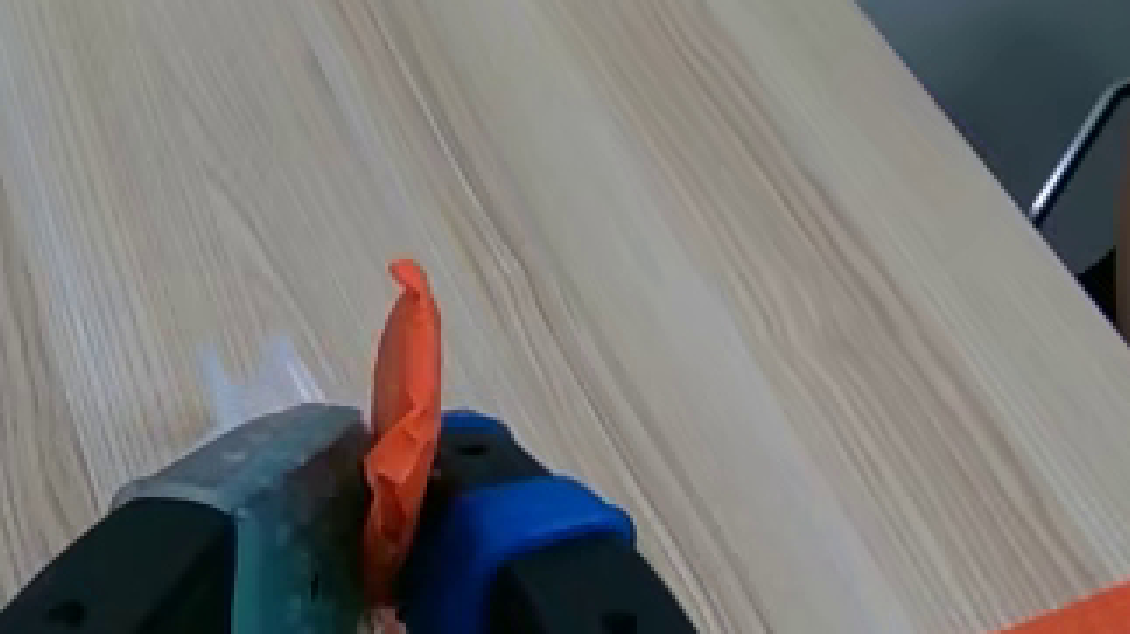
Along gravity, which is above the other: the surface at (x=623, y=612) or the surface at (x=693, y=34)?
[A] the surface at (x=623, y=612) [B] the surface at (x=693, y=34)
[A] the surface at (x=623, y=612)
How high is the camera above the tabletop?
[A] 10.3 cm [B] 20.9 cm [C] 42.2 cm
[C] 42.2 cm
